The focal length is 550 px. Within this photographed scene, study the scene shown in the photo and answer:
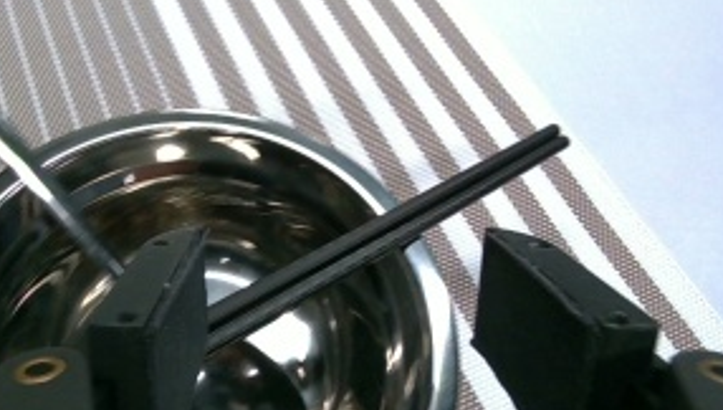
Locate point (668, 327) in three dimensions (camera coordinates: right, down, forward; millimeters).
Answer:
(113, 46, 216)

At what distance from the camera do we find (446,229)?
0.721 feet

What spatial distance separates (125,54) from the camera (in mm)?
236

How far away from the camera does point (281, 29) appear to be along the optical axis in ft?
0.858

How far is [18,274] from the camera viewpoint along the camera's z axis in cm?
14.2

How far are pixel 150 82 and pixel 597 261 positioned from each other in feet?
0.650

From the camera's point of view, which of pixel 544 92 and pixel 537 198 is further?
pixel 544 92

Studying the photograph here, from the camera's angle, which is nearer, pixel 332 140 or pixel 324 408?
pixel 324 408

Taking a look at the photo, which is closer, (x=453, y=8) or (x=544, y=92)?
(x=544, y=92)

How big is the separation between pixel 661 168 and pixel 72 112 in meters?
0.255

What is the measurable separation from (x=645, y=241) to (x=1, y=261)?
0.233 metres

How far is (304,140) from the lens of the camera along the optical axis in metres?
0.164

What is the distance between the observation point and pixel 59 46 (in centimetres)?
23.1

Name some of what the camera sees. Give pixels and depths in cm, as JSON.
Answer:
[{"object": "bowl", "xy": [13, 211], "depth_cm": 13.8}, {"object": "placemat", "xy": [266, 21], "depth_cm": 26.3}]

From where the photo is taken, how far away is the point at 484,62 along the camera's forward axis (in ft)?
0.899

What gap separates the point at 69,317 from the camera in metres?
0.156

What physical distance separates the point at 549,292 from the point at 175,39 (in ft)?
0.715

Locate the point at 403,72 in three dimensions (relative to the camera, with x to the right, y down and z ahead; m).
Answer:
(0.018, -0.061, 0.261)
